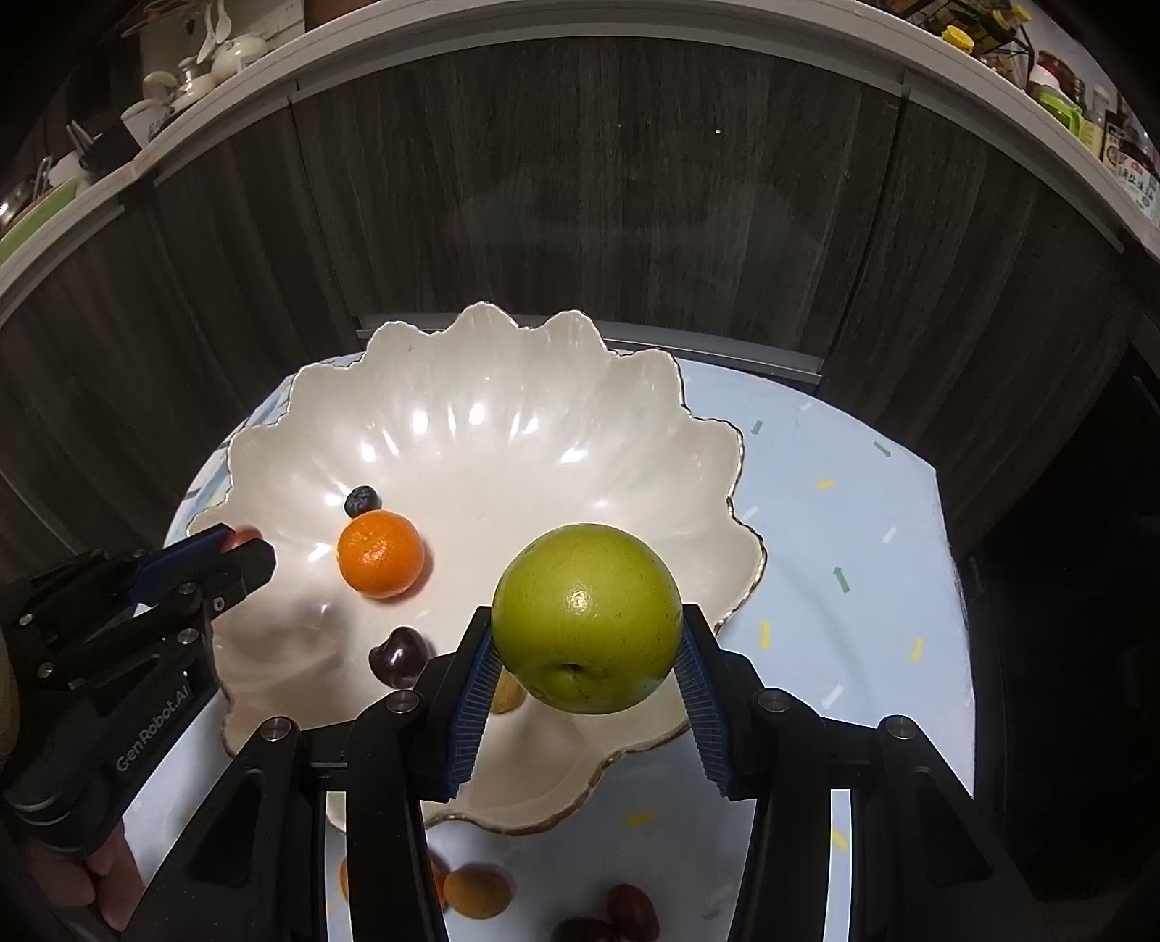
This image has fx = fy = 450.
Tell me the x, y and z of the dark cherry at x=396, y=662 as seen from the camera, in meters, with x right, y down, z forward.
-0.085, 0.073, 0.178
Relative to the camera, where is the green apple? Axes are x right, y down, z forward; units are meters.
0.000, 0.023, 0.090
